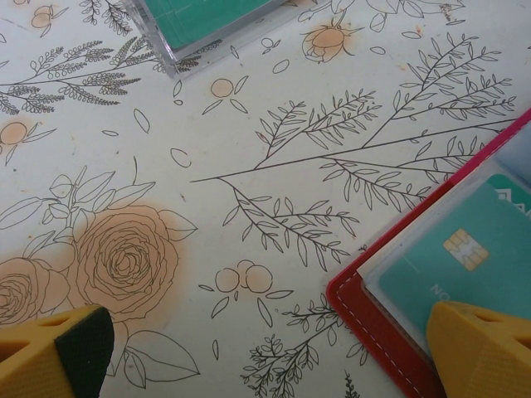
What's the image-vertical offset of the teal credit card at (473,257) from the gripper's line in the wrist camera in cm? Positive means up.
1.3
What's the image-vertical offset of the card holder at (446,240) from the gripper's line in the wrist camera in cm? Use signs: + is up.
1.7
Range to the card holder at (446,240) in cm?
10.1
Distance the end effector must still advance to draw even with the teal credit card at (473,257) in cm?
1.2
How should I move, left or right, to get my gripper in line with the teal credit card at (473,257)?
right
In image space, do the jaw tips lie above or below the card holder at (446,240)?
below
